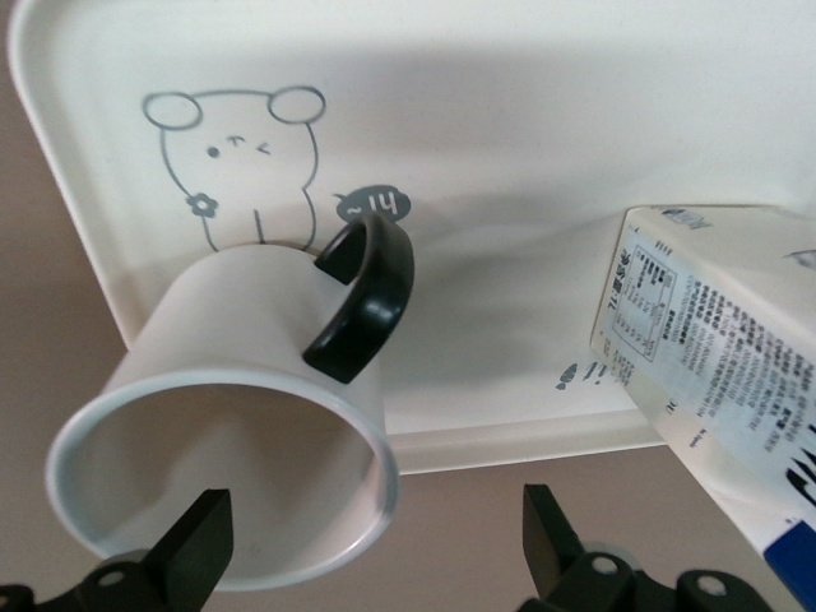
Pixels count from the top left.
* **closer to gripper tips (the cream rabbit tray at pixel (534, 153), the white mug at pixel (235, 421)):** The white mug.
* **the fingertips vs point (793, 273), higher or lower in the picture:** Lower.
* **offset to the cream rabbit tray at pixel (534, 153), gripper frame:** Right by 57 mm / up by 120 mm / forward by 34 mm.
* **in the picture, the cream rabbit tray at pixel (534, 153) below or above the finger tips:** Above.
